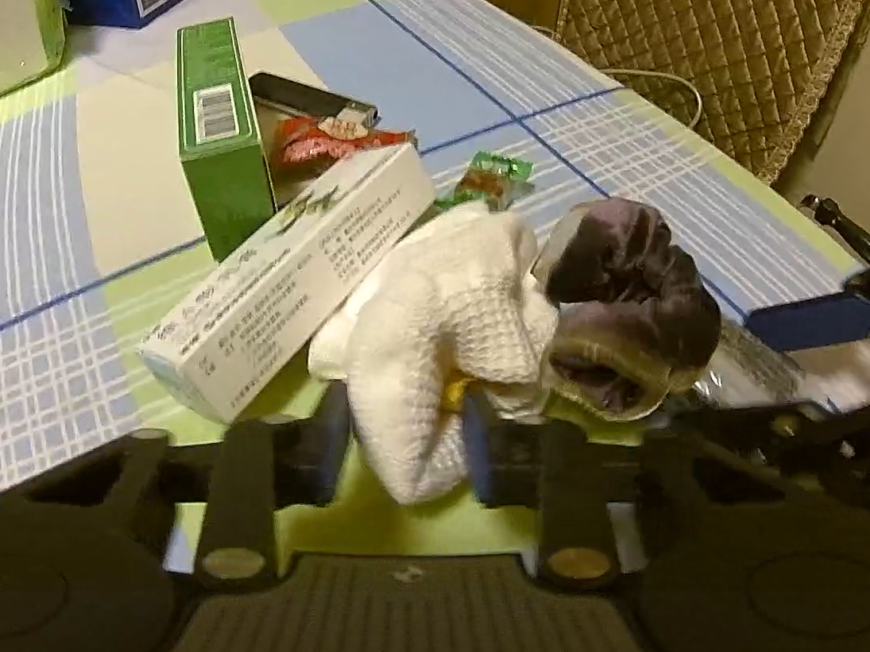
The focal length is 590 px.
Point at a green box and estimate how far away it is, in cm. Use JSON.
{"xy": [222, 152], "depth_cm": 20.2}
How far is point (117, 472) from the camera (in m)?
0.08
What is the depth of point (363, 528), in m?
0.17
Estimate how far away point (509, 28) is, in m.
0.39
